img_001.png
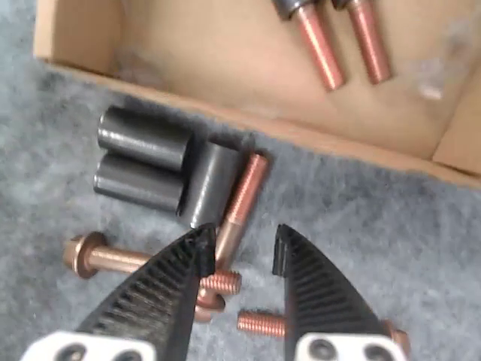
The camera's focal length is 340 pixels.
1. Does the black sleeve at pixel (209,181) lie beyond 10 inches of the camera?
No
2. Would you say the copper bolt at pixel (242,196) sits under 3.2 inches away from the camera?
No
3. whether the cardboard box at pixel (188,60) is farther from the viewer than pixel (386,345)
Yes
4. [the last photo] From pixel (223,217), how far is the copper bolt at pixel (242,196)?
0.5 inches
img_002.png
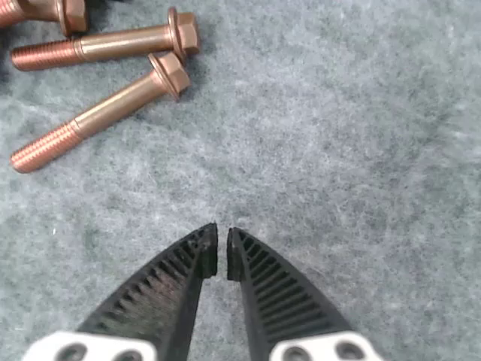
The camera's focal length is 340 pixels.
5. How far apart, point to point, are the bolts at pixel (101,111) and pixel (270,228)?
3.1 inches
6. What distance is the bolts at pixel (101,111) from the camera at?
5.1 inches
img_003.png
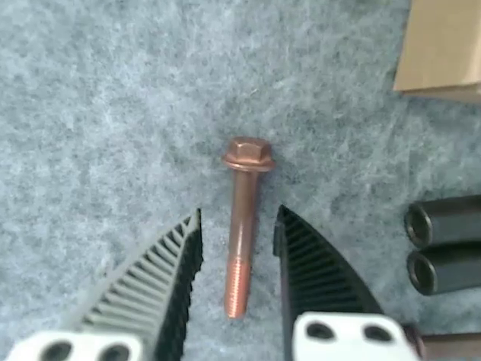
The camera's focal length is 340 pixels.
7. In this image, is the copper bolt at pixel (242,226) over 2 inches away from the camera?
Yes
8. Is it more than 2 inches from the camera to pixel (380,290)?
Yes
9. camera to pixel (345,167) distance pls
5.2 inches
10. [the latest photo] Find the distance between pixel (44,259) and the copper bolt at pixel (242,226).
3.1 inches
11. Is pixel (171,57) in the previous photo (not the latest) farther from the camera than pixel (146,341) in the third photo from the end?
Yes
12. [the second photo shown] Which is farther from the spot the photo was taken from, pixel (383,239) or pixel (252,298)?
Pixel (383,239)
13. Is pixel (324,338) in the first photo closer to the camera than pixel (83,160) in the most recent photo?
Yes
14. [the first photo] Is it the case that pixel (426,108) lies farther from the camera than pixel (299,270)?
Yes
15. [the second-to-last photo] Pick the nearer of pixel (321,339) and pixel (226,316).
Pixel (321,339)
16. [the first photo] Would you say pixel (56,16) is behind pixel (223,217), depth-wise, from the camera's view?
No
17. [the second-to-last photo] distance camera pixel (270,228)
5.4 inches
